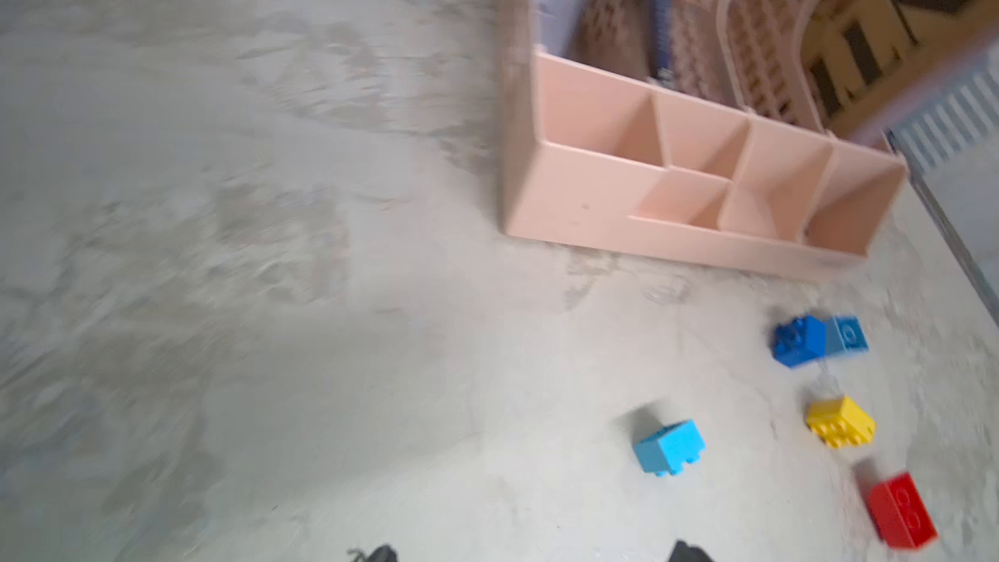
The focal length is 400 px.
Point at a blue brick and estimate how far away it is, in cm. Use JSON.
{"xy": [672, 448], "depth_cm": 24.8}
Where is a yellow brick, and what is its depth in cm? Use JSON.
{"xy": [840, 423], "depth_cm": 30.7}
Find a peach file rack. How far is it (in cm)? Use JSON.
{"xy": [648, 170], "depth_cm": 23.4}
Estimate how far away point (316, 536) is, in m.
0.201
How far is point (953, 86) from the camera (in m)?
0.527
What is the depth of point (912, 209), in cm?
50.5
